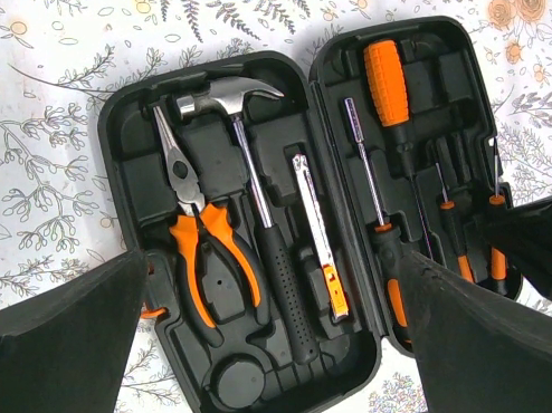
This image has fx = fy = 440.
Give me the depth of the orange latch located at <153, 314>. roughly 271 mm
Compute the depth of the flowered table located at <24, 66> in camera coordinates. roughly 272 mm
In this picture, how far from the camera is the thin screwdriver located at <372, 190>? roughly 328 mm
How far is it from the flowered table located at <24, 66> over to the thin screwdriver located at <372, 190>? roughly 250 mm
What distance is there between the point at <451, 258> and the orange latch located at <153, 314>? roughly 237 mm
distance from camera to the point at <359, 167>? roughly 324 mm
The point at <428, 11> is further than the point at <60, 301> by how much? roughly 272 mm
